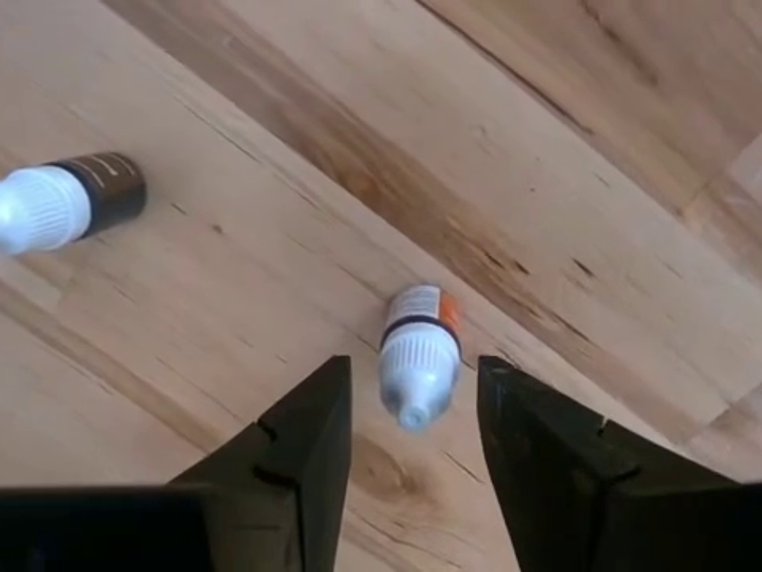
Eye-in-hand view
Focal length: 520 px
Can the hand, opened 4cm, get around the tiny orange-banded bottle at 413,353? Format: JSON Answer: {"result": true}
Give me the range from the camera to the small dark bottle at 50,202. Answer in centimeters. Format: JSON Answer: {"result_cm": 10.7}
